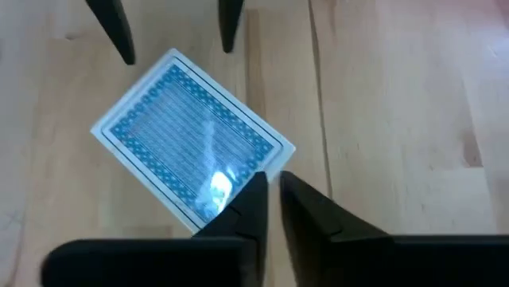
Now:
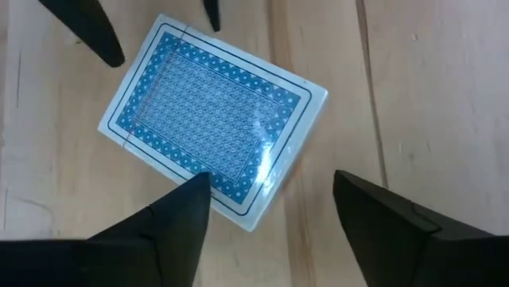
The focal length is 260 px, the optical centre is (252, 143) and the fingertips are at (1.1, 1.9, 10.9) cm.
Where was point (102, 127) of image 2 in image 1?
[95, 130]
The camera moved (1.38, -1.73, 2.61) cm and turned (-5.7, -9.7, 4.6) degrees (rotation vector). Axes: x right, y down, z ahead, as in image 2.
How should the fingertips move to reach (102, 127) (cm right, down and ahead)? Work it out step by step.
Same point in image 1: (95, 130)
Lens distortion: small
With the camera's turn undone = (95, 130) rotated by (5.7, 9.7, -4.6) degrees = (148, 116)
Disparity in x = 148 − 102 = 46 px
Pixels from centre = 148 − 252 = -104 px
Depth = (focal length × move right − pixels from centre × move ahead) ÷ disparity = (260 × 1.38 − (-104) × 2.61) ÷ 46 = (358.8 − (-271.44)) ÷ 46 = 630.24 ÷ 46 = 13.7 cm
Right of the camera = (x − centre x) × depth ÷ focal length = (102 − 252) × 13.7 ÷ 260 = -7.9 cm
Down from the camera = (y − centre y) × depth ÷ focal length = (127 − 143) × 13.7 ÷ 260 = -0.8 cm
From the fingertips = (right, down, depth) − fingertips = (-7.9, -0.8, 13.7) − (1.1, 1.9, 10.9) = (-9.0, -2.7, 2.8) cm
Between the fingers? no
